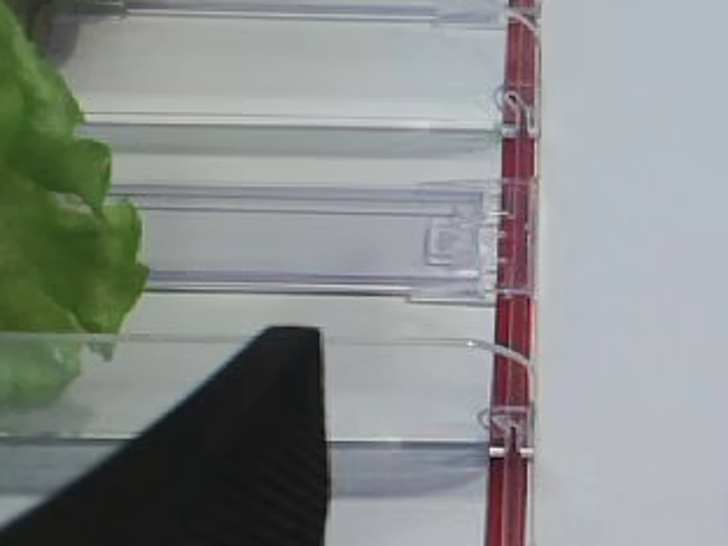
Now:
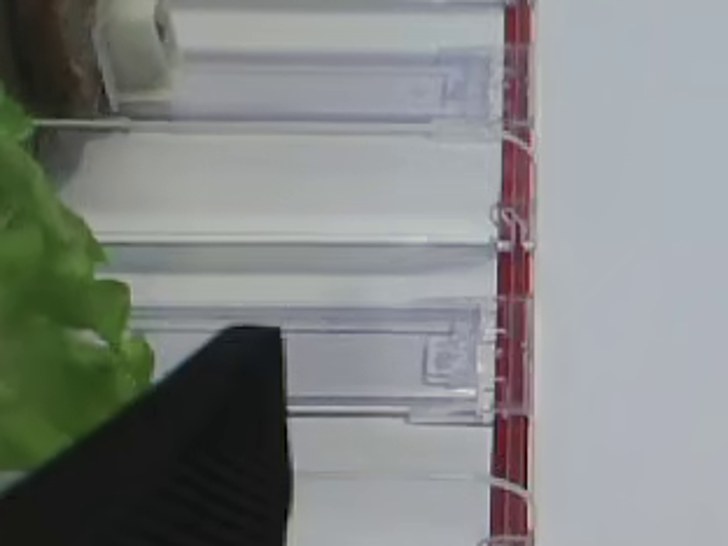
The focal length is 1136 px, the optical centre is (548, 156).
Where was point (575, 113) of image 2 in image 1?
[583, 1]
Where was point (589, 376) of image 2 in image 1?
[593, 259]
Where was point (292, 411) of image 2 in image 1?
[292, 289]
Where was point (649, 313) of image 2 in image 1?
[656, 199]
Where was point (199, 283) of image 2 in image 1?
[198, 163]
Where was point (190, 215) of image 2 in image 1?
[188, 97]
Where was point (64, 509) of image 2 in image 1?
on the gripper
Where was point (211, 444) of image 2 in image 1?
on the gripper
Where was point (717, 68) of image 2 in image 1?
out of view
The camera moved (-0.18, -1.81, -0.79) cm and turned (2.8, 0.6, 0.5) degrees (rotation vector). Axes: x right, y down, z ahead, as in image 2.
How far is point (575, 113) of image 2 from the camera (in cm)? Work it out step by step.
In image 1: (583, 1)
Lens distortion: small
With the camera's turn undone = (583, 1) rotated by (-2.8, -0.6, -0.5) degrees = (570, 57)
Shift in y = 57 − 113 = -56 px
Pixels from centre = 57 − 156 = -99 px
Depth = (focal length × move down − pixels from centre × move ahead) / shift = (1136 × (-1.81) − (-99) × (-0.79)) / (-56) = (-2056.16 − 78.21) / (-56) = -2134.37 / (-56) = 38.1 cm
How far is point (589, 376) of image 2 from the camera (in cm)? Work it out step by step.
In image 1: (593, 259)
Lens distortion: small
With the camera's turn undone = (593, 259) rotated by (-2.8, -0.6, -0.5) degrees = (582, 315)
Shift in y = 315 − 376 = -61 px
Pixels from centre = 315 − 156 = 159 px
Depth = (focal length × move down − pixels from centre × move ahead) / shift = (1136 × (-1.81) − 159 × (-0.79)) / (-61) = (-2056.16 − (-125.61)) / (-61) = -1930.55 / (-61) = 31.6 cm
